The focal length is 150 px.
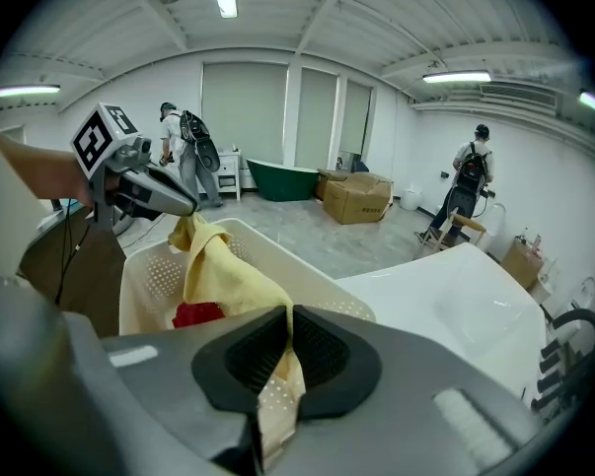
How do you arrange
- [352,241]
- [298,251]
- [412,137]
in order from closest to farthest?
[298,251] < [352,241] < [412,137]

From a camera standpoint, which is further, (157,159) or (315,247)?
(157,159)

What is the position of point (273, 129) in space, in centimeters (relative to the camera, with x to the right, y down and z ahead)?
(-45.4, -217.4, 254.9)

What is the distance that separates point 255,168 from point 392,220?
2569mm

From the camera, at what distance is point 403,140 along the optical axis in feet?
9.923

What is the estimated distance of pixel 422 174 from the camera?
3.115m

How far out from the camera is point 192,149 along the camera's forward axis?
4.862 ft

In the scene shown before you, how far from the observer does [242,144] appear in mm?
2537

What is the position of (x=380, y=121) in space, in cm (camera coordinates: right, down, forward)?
(197.5, -269.1, 269.8)

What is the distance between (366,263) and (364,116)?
350.6 centimetres

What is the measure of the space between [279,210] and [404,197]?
122.94 inches

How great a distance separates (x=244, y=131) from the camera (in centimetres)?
241.4

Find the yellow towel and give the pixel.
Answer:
[222,265]

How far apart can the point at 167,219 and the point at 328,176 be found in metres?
2.683

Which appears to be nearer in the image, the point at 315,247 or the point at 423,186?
the point at 315,247

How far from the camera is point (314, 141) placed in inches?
111.79

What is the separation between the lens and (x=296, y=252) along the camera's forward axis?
145.0 centimetres

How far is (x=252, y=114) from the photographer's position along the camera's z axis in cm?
227.3
